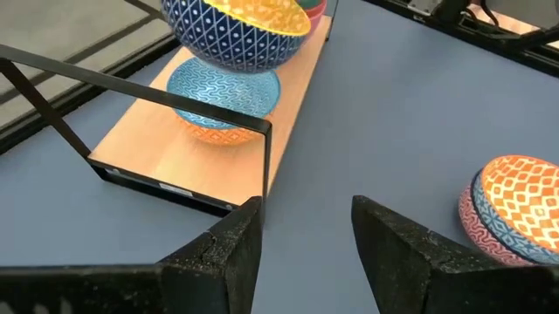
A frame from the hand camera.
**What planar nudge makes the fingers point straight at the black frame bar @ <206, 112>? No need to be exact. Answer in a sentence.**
It needs 58 mm left and 22 mm up.

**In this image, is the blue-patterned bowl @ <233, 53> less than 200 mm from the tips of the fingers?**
yep

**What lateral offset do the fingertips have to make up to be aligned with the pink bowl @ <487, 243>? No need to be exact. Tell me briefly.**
Should be 204 mm right.

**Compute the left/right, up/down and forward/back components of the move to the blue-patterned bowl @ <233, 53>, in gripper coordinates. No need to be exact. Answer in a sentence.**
It's 43 mm left, 58 mm up and 107 mm forward.

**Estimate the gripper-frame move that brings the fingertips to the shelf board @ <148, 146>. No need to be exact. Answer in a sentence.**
The hand-frame displacement from the fingertips to the shelf board @ <148, 146> is 159 mm left, 38 mm down and 203 mm forward.

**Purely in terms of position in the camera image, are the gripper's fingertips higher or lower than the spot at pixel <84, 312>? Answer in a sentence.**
In the camera image, the gripper's fingertips appear higher than the spot at pixel <84, 312>.

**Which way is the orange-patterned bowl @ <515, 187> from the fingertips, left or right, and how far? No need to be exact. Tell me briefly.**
Probably 261 mm right.

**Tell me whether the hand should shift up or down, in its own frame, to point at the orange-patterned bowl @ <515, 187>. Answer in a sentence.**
Shift down.

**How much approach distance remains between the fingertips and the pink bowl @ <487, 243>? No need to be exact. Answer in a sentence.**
That'd be 149 mm.

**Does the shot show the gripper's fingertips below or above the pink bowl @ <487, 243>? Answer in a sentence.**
The gripper's fingertips appear above the pink bowl @ <487, 243> in the shot.

